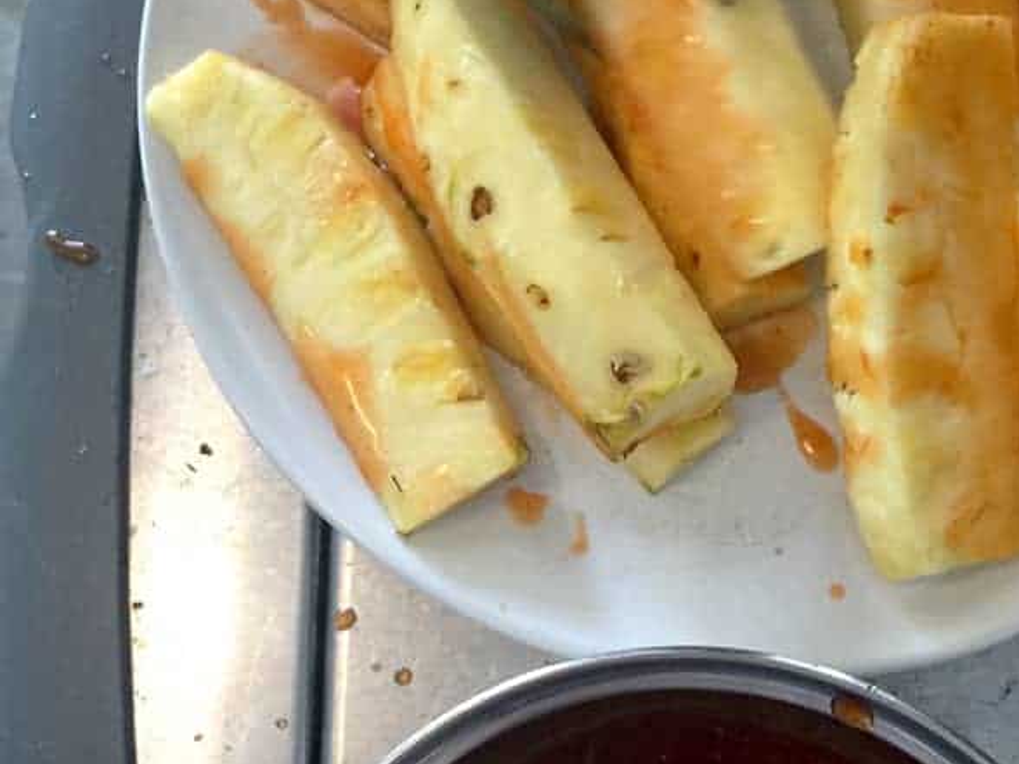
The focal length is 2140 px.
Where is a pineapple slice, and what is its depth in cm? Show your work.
Location: (928, 295)
Opposite edges: (928, 14), (933, 570)
Size in pixels = sqrt((933 - 928)^2 + (570 - 14)^2) = 556 px
Physical size ≈ 10.3 cm
Depth = focal length * physical size / size in pixels = 2140 * 10.3 / 556 = 39.6 cm
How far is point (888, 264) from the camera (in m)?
0.393
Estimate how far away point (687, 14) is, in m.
0.413
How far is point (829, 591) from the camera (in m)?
0.424
